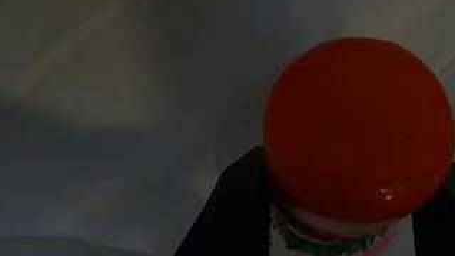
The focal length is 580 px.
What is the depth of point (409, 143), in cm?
7.8
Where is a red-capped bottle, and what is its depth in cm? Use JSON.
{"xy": [359, 129], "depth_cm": 7.8}
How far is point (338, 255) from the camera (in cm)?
9.6
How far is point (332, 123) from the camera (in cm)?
7.8
